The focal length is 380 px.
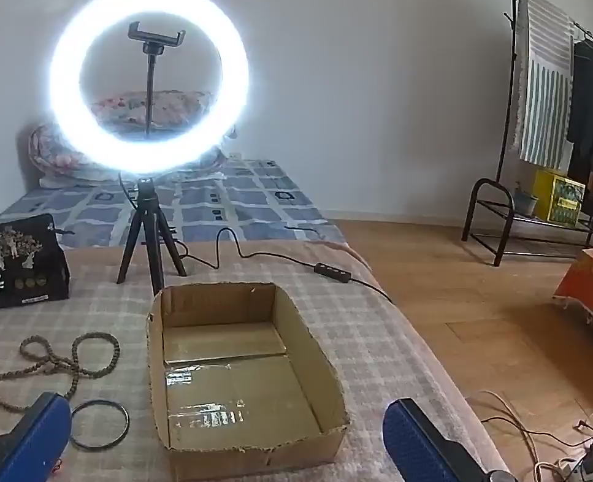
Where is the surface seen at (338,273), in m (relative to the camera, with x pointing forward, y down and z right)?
(0.689, 0.059, 0.077)

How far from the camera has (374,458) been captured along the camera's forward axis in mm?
336

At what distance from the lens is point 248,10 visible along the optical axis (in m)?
1.55

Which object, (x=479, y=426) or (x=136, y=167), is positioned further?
(x=136, y=167)

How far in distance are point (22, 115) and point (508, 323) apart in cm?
197.5

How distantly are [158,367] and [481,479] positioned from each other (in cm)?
37.8

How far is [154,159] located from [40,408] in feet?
1.51

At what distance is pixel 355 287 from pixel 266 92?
4.453 feet

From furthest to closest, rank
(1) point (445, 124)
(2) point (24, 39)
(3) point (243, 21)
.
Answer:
(1) point (445, 124) > (3) point (243, 21) > (2) point (24, 39)

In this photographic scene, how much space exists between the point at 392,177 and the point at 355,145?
0.30 m

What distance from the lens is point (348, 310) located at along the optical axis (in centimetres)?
59.0

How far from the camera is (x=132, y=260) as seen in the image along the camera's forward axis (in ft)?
2.20

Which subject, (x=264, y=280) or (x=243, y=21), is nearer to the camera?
(x=264, y=280)

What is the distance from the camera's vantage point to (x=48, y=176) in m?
1.14

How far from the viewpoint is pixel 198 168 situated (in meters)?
1.32

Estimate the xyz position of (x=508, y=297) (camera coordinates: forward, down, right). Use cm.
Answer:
(147.6, 21.2, 95.5)

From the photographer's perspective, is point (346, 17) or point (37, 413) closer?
point (37, 413)

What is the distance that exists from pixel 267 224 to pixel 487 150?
1.82 metres

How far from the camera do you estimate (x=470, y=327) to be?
1211 mm

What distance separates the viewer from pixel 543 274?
1776mm

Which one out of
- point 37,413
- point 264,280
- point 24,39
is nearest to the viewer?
point 37,413

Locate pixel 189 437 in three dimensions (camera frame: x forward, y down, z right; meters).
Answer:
(0.323, 0.192, -0.100)

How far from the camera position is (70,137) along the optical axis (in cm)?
42.0
